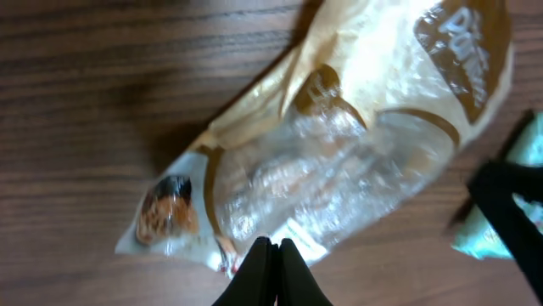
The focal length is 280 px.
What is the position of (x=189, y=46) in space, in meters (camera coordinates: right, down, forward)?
(-0.039, -0.050, 0.128)

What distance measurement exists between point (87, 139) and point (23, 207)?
0.173ft

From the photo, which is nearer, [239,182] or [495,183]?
[495,183]

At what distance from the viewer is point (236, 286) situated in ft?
0.201

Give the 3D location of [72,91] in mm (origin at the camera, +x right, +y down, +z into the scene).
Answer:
(-91, -28, 124)

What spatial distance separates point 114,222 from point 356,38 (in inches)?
6.33

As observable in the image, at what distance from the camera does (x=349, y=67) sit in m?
0.115

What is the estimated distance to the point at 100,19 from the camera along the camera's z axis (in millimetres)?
114

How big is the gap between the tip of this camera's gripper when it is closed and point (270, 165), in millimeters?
45

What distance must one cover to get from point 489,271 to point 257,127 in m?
0.339

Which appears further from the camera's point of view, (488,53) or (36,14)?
(488,53)

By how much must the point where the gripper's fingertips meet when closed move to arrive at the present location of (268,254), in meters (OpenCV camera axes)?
(-0.001, -0.005, -0.016)

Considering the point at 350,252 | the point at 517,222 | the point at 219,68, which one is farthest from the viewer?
the point at 350,252

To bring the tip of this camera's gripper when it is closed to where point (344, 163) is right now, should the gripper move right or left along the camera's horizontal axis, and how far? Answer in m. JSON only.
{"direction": "right", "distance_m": 0.037}

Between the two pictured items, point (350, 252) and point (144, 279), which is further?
point (350, 252)

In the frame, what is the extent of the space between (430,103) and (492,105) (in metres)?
0.045

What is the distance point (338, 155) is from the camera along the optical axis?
0.136 meters

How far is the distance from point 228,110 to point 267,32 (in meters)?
0.042

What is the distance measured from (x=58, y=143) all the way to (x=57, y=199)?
3.3 cm

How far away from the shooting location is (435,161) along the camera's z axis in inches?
5.79

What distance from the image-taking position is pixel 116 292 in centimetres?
18.4

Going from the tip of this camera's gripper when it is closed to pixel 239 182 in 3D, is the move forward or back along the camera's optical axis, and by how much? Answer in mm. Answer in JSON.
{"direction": "forward", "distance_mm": 33}

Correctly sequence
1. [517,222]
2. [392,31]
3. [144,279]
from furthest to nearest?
[144,279] > [392,31] > [517,222]

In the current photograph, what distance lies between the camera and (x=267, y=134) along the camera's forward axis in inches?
5.18

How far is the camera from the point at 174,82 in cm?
13.3

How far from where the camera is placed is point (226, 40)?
131mm

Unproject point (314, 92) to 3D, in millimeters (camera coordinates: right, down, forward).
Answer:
(18, -27, 121)
